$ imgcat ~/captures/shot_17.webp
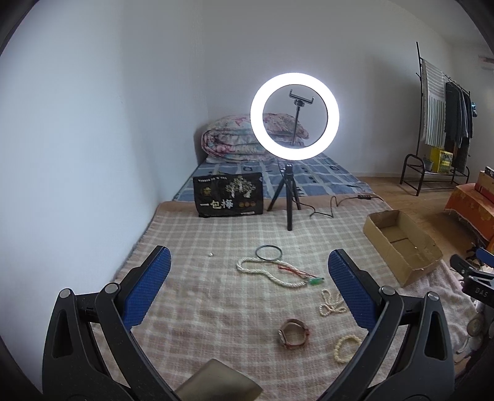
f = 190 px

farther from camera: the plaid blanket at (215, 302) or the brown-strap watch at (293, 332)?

plaid blanket

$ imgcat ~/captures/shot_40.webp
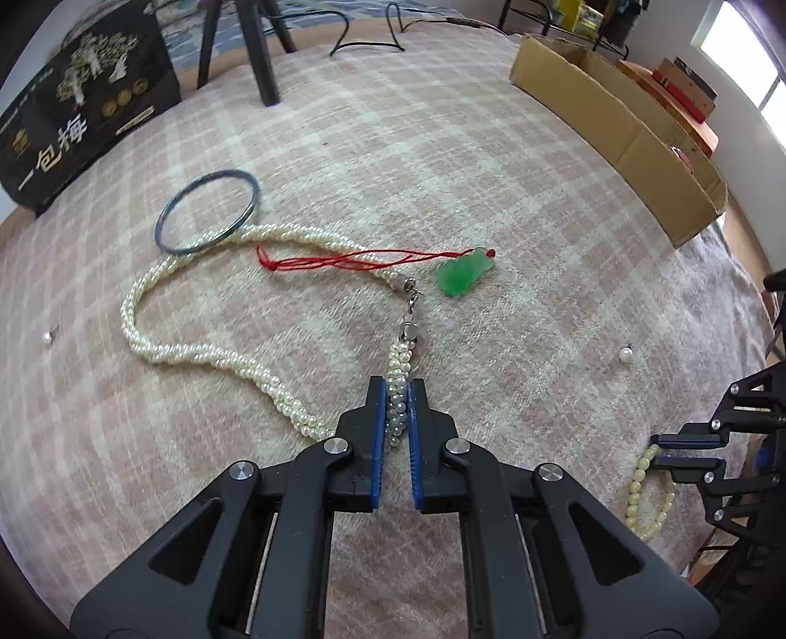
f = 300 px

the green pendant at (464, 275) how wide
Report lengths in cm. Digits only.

1.6

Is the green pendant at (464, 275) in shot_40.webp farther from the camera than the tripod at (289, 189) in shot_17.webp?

no

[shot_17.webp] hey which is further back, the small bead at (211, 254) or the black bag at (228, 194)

black bag

